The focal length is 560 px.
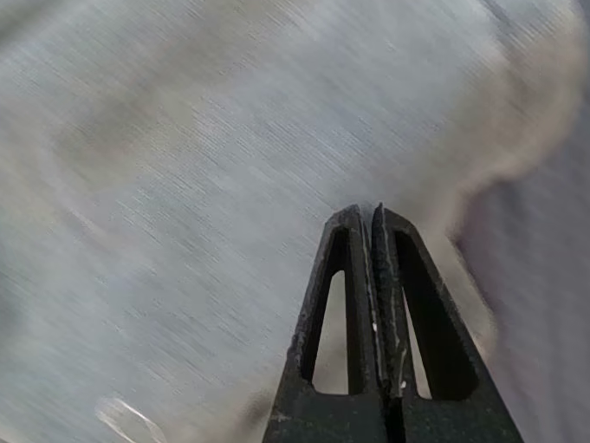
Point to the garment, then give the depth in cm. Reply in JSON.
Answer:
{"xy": [108, 191], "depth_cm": 19.1}

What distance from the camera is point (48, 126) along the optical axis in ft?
0.61

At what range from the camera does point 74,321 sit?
0.20 metres

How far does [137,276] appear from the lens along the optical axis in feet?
0.63

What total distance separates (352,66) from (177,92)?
5.6cm

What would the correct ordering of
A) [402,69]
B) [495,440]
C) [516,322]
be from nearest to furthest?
1. [495,440]
2. [402,69]
3. [516,322]

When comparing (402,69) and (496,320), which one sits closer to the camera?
(402,69)

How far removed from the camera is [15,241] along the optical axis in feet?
0.66

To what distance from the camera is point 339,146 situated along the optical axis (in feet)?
0.55

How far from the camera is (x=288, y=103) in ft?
0.57

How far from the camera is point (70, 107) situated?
0.598ft

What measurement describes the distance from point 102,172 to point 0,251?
51 millimetres

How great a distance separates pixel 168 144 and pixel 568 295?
0.535 ft

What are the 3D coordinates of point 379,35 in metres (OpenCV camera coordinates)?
(0.025, -0.053, 0.161)

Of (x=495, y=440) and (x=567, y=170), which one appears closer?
(x=495, y=440)

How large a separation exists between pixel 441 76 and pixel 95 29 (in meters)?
0.10

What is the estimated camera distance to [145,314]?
19.0cm

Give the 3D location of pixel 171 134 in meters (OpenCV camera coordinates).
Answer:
(-0.039, -0.028, 0.183)
